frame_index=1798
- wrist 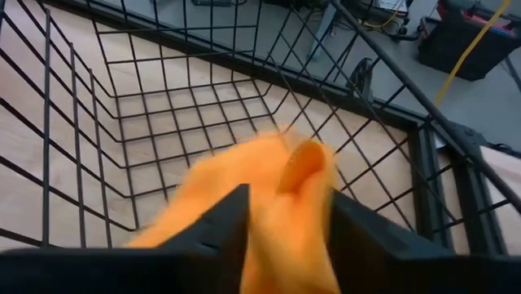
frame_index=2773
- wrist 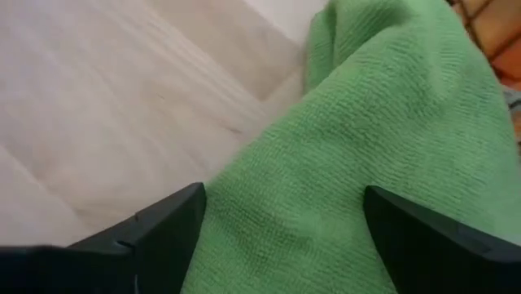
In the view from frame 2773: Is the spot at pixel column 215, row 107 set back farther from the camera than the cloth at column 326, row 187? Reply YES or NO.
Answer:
YES
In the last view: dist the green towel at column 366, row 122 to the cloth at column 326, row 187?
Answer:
Around 31 millimetres.
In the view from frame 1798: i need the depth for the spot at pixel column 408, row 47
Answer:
It's about 2155 millimetres away.
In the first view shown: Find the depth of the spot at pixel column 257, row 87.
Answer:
About 311 millimetres from the camera.
